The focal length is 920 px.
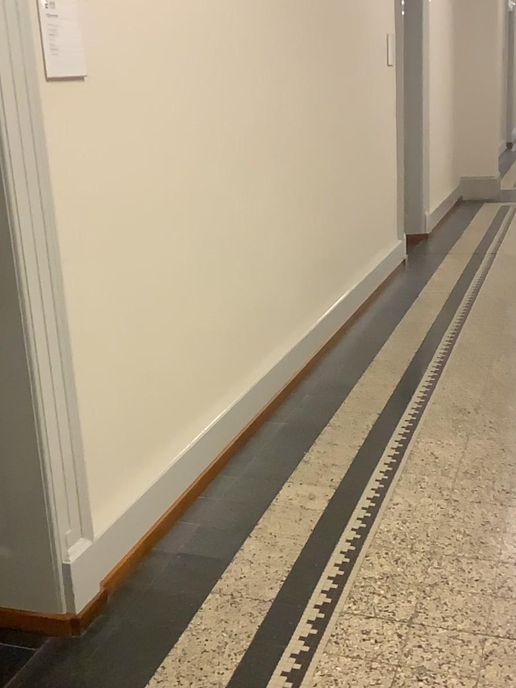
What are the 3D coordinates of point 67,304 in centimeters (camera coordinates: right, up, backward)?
(-54, 11, -258)

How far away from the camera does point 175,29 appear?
10.6 feet

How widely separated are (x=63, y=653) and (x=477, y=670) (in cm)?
110

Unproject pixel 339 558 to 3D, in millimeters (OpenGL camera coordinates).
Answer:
(258, -682, -2926)

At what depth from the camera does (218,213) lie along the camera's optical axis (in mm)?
3707

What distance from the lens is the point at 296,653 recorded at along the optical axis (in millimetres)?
2458

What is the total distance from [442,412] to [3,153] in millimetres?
2473

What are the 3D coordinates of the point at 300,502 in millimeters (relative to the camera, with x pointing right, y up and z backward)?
(155, -579, -3356)

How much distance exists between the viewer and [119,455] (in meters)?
2.96

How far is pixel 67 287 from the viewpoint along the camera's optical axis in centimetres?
259

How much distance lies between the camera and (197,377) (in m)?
3.58

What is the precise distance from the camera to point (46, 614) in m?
2.63

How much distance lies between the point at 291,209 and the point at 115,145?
1.88 metres

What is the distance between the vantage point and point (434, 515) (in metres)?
3.19

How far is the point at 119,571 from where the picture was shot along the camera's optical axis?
9.50 ft
